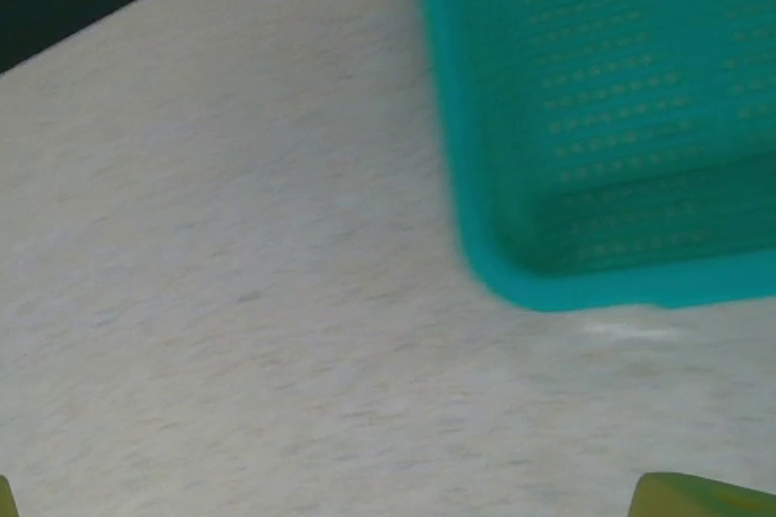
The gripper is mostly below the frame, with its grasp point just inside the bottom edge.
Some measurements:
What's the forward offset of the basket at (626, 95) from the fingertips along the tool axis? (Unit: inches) 10.7 inches
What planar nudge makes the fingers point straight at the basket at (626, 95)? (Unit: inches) right: 6.6 inches / up: 0.5 inches
